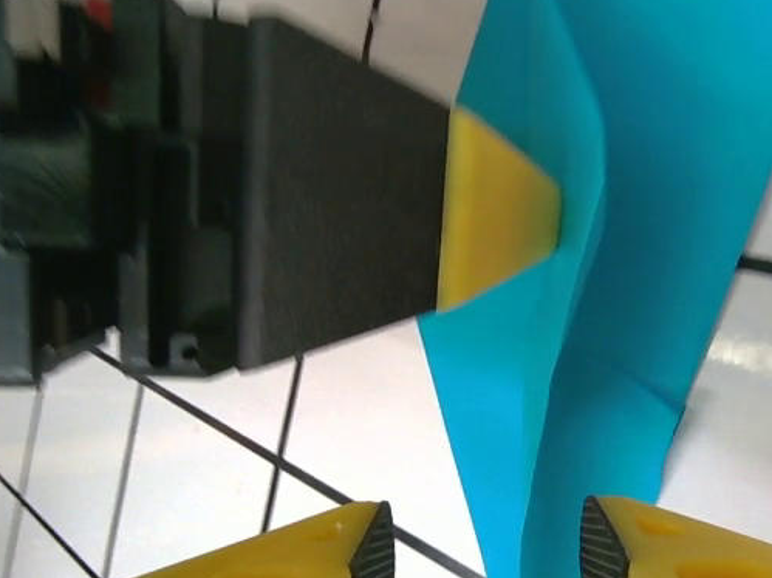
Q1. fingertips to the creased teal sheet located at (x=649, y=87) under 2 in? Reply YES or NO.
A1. NO

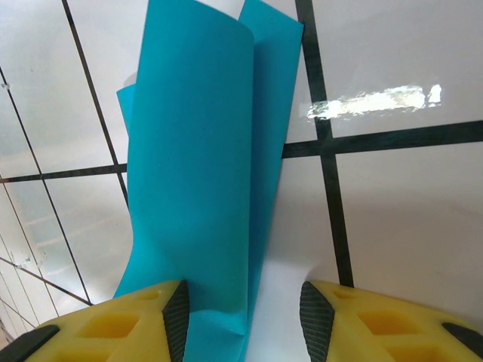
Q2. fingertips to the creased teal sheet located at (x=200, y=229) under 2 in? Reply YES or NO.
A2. YES

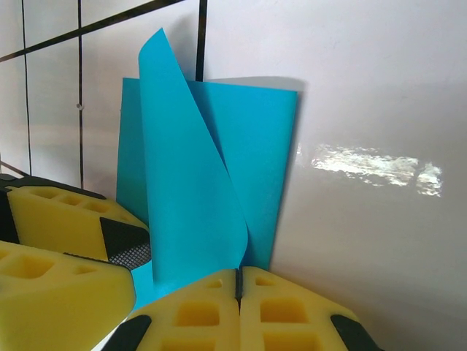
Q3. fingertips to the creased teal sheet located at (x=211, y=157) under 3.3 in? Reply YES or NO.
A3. YES

